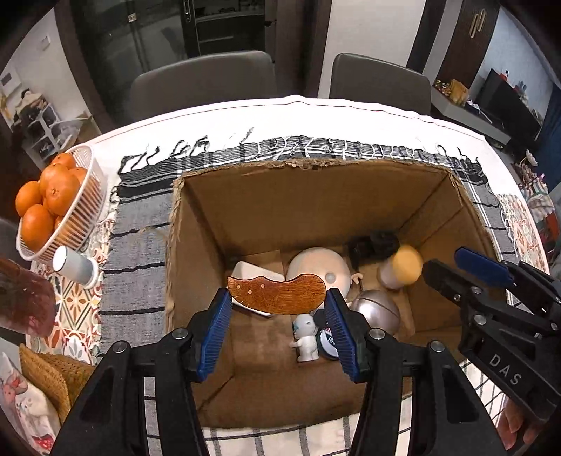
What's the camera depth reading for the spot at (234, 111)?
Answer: 39.8 cm
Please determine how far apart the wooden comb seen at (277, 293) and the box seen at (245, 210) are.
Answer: 7.8 cm
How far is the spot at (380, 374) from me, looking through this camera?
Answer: 5.6 cm
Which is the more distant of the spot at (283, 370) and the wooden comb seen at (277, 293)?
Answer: the spot at (283, 370)
